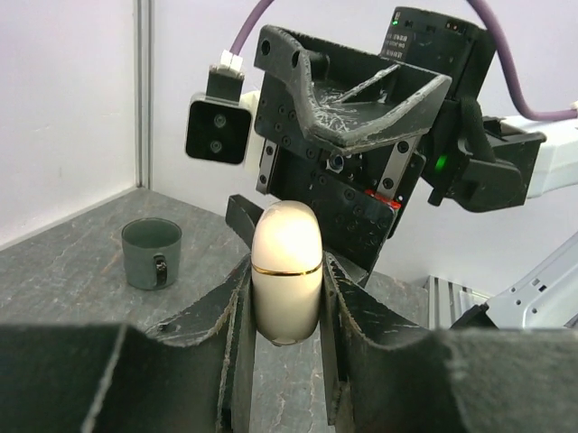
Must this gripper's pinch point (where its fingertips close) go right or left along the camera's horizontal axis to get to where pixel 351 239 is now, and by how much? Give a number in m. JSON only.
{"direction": "right", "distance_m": 0.033}

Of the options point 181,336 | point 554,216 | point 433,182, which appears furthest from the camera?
point 554,216

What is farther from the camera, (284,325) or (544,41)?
(544,41)

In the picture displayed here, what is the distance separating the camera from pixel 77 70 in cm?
64.3

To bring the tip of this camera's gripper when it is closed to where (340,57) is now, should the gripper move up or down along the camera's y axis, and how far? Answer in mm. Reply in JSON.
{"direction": "up", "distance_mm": 96}

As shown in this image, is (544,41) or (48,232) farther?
(48,232)

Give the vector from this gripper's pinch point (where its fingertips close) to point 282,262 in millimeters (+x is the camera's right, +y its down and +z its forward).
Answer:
(-2, -5, -38)

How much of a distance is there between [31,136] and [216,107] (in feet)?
1.806

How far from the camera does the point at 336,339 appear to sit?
85 mm

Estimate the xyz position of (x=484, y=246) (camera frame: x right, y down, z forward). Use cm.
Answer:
(38.0, 5.7, 70.2)

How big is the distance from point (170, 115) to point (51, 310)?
489 millimetres

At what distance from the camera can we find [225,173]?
0.821 meters

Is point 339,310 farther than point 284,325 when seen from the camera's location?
No

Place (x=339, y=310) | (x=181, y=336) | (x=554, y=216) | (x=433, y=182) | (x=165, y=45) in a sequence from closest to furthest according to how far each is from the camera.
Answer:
(x=181, y=336)
(x=339, y=310)
(x=433, y=182)
(x=554, y=216)
(x=165, y=45)

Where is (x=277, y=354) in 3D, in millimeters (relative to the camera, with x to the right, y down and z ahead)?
(-24, 196, 508)

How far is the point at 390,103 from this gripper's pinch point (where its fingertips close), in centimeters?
8.2

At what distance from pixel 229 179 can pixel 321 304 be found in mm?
728

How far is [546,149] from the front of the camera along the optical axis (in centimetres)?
26.2

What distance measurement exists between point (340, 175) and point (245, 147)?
81 millimetres

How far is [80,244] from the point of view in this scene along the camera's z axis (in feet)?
2.077

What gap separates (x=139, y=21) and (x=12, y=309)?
0.591m

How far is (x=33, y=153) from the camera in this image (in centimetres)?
61.7

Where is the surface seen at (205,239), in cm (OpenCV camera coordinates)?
(-18.1, 4.4, 72.1)

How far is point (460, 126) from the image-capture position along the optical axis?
0.240 metres

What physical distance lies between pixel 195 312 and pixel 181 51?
78.4 cm

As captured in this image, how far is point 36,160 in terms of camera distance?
62.6cm

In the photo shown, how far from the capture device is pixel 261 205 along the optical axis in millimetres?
814
